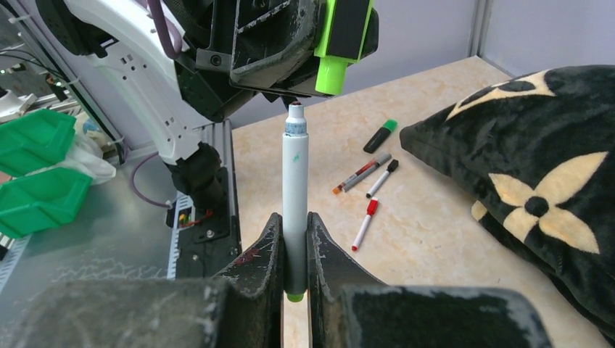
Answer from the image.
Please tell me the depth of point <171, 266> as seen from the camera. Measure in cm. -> About 55.9 cm.
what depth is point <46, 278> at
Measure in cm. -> About 59.5 cm.
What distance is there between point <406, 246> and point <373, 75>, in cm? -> About 56.0 cm.
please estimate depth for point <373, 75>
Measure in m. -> About 0.893 m.
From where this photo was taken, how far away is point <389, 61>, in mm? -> About 876 mm.
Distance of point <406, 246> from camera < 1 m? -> Yes.
